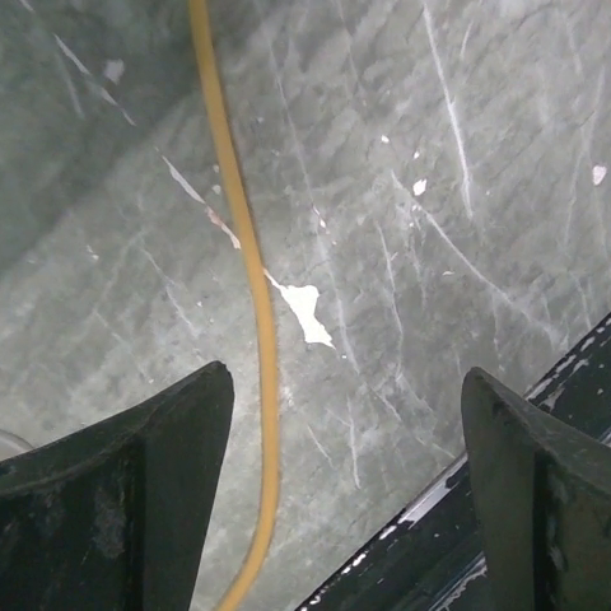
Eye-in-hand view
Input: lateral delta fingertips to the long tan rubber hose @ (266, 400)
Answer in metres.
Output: Approximately 0.044 metres left.
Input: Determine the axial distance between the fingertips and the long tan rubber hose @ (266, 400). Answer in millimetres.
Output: 54 millimetres.
